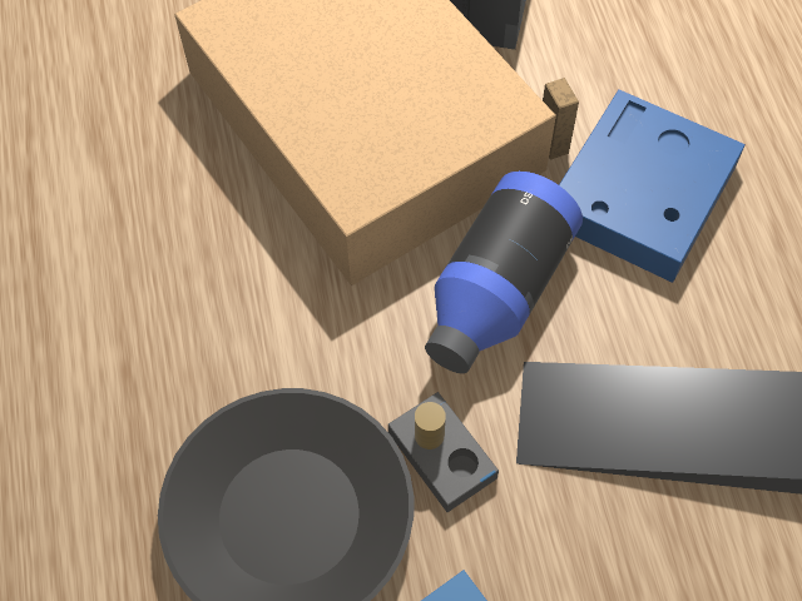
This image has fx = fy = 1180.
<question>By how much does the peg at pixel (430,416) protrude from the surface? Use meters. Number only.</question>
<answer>0.03</answer>
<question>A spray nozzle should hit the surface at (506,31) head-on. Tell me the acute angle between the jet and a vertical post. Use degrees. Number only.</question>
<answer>90</answer>
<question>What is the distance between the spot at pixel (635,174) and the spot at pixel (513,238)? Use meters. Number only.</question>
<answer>0.11</answer>
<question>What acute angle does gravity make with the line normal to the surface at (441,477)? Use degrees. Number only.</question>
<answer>0</answer>
